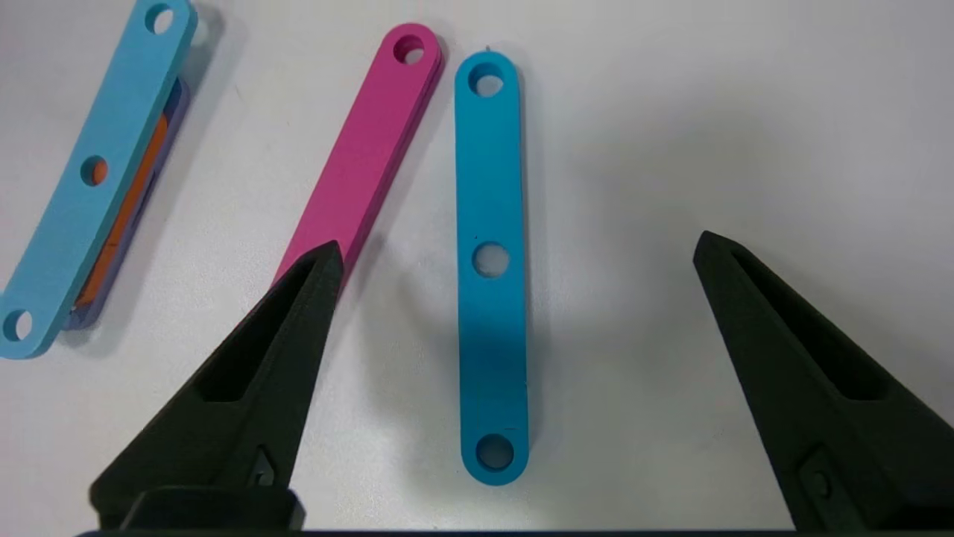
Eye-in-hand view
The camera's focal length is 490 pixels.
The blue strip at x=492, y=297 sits 130 mm from the camera.
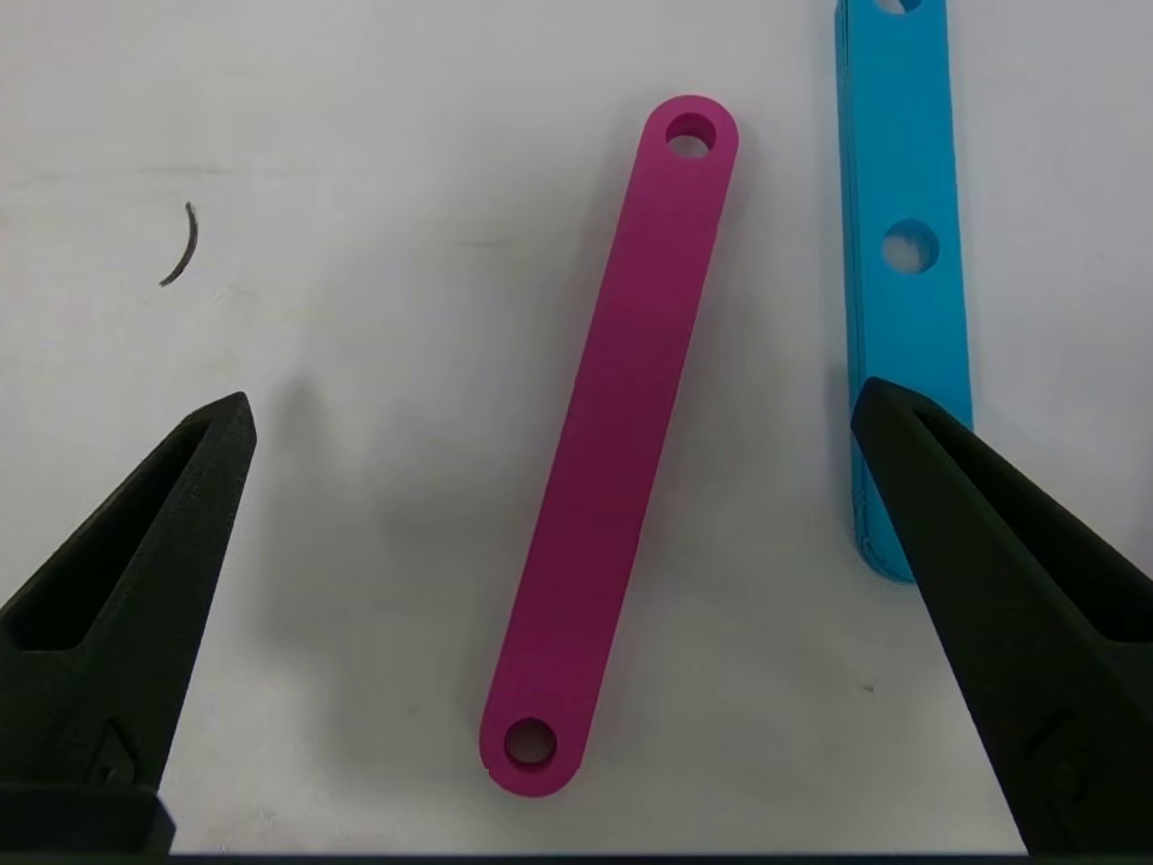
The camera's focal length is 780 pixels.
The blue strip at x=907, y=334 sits 136 mm from the camera.
